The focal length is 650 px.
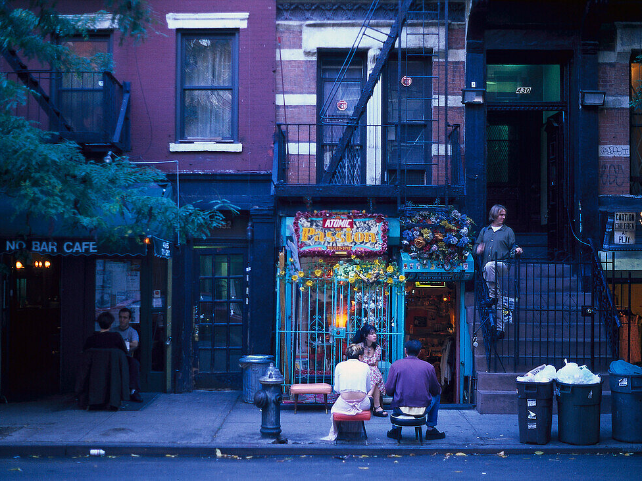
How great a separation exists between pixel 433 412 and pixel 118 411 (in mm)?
4918

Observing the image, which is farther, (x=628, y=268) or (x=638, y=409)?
(x=628, y=268)

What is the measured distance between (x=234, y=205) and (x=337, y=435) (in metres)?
4.81

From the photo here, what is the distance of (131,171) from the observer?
9330mm

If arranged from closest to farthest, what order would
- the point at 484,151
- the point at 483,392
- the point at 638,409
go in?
the point at 638,409 → the point at 483,392 → the point at 484,151

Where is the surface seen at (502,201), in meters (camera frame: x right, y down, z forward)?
(3.71, -0.80, 13.41)

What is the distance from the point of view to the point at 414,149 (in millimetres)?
11974

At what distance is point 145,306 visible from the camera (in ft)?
38.5

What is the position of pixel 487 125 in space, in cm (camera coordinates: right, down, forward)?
(323, -224, 1278)

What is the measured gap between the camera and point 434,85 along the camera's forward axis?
466 inches

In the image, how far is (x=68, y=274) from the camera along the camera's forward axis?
11.8 metres

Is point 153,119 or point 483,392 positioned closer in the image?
point 483,392

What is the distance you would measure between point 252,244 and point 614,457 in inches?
258

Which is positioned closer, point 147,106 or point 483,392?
point 483,392

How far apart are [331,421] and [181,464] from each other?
8.66 ft

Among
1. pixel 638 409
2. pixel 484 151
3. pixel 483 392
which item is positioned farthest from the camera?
pixel 484 151

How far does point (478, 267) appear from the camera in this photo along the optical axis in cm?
1083

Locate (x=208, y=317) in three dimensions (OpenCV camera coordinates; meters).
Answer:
(-2.04, 1.39, 11.78)

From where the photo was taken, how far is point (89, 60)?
33.8 feet

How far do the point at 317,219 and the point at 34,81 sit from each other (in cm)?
520

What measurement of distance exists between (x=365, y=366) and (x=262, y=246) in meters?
3.89

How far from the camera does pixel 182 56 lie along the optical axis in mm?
11928

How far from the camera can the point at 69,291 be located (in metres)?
11.8
